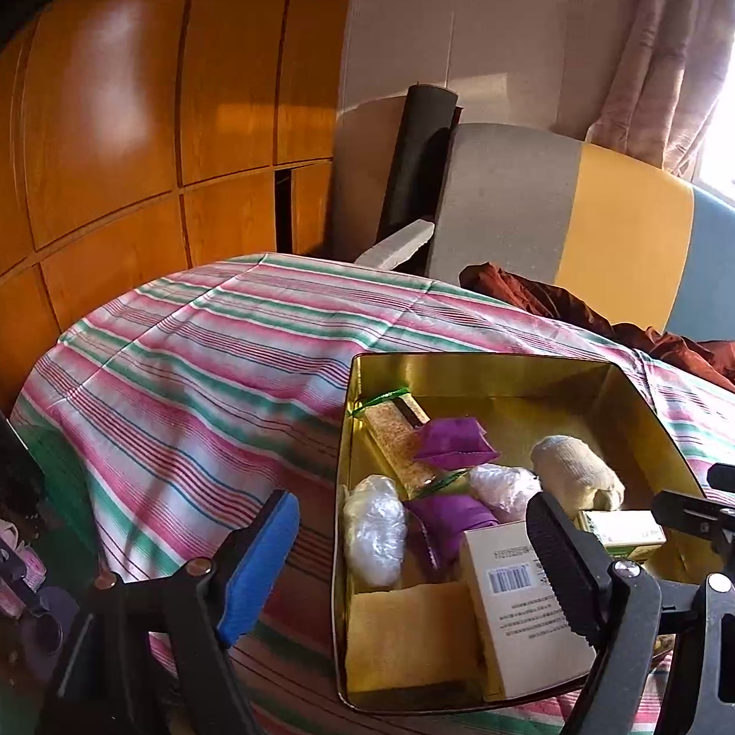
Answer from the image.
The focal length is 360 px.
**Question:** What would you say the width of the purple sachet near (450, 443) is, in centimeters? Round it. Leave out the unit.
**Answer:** 5

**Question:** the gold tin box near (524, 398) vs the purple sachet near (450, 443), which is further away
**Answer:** gold tin box

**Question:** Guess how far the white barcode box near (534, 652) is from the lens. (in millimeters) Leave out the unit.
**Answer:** 128

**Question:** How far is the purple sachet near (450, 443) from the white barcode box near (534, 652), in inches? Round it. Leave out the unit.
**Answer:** 6

